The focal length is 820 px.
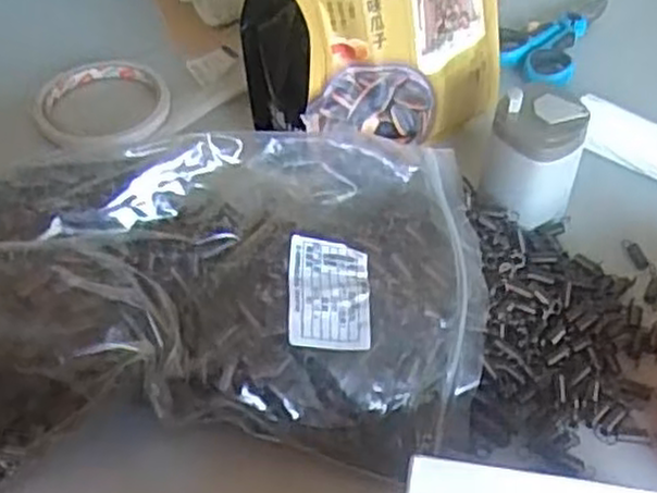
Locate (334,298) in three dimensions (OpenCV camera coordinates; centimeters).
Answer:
(0.3, 2.5, 39.7)

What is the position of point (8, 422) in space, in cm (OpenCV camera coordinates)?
(-13.8, 7.7, 36.5)

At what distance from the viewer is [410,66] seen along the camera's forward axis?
48.4cm

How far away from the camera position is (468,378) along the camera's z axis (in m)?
0.403

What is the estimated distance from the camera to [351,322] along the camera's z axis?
39.4cm

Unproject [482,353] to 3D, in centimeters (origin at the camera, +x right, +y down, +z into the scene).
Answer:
(7.9, 5.5, 41.2)

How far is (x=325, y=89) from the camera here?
477 millimetres

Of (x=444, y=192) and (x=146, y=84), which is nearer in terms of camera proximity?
(x=444, y=192)

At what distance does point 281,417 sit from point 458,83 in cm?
25.8

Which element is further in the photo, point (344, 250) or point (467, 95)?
point (467, 95)

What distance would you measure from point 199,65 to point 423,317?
0.955 feet

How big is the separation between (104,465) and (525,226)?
10.98 inches

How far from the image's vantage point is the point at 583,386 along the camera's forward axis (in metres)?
0.431

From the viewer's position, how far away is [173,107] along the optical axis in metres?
0.583

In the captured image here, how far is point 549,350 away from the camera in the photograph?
1.441 ft

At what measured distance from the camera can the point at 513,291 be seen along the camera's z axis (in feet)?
1.455

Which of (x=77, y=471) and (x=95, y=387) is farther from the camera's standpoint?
(x=77, y=471)

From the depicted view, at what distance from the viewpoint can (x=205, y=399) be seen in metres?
0.387

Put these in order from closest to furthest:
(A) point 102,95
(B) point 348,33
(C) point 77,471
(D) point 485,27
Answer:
(C) point 77,471 → (B) point 348,33 → (D) point 485,27 → (A) point 102,95

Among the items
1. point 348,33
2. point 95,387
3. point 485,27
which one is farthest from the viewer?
point 485,27

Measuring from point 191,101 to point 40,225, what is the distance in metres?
0.206

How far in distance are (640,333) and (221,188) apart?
24.9cm

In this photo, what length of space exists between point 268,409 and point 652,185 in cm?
31.0
